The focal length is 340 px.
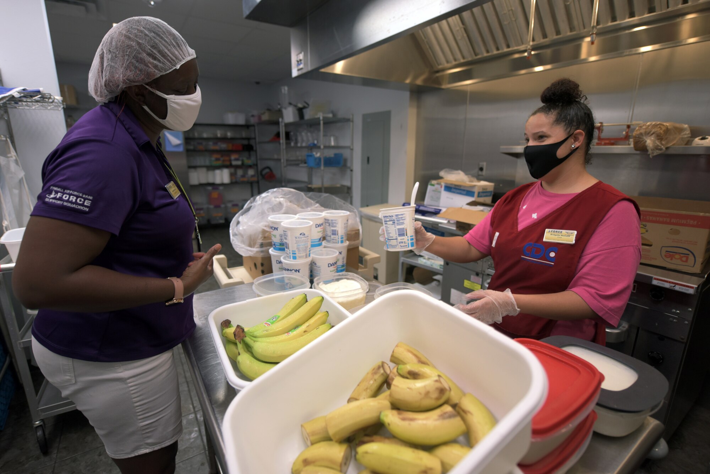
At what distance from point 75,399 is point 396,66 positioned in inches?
129

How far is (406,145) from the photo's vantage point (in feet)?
13.9

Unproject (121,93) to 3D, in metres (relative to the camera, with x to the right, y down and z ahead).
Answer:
(-0.73, -0.45, 1.05)

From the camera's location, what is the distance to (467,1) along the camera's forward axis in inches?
63.1

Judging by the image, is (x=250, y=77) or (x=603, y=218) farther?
(x=250, y=77)

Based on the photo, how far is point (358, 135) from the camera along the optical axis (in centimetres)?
544

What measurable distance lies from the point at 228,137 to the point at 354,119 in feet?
12.8

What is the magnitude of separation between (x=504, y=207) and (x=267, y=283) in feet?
3.81

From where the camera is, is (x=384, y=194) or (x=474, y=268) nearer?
(x=474, y=268)

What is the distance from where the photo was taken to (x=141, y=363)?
1068 mm

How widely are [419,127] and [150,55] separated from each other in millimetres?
3548

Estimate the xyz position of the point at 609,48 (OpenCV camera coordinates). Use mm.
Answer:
(1774, -1314, 2354)

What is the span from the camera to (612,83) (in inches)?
95.8

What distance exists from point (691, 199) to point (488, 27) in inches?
75.2

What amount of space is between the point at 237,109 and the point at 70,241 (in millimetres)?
8340

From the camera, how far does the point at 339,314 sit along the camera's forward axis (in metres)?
1.12

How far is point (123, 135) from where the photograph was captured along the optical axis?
943 mm

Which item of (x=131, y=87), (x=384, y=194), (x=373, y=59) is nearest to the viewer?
(x=131, y=87)

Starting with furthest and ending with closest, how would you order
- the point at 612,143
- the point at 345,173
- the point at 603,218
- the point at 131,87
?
1. the point at 345,173
2. the point at 612,143
3. the point at 603,218
4. the point at 131,87

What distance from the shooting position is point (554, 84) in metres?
1.32

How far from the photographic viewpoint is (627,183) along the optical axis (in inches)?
95.7

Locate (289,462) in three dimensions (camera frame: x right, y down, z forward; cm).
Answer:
(-13, 43, 65)

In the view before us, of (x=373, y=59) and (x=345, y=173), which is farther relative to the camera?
(x=345, y=173)
